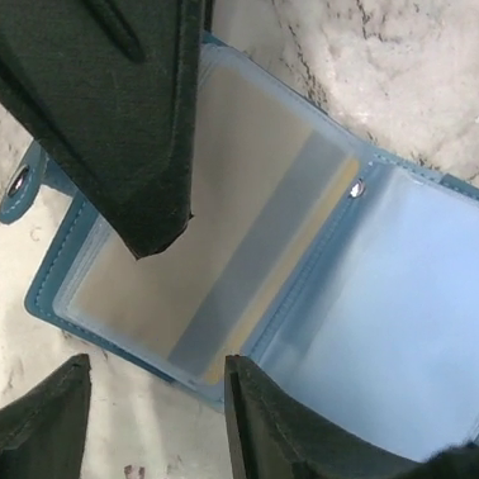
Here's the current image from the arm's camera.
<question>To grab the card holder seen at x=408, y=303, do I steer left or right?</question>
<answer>right</answer>
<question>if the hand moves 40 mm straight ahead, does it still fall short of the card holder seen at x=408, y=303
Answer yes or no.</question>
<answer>no</answer>
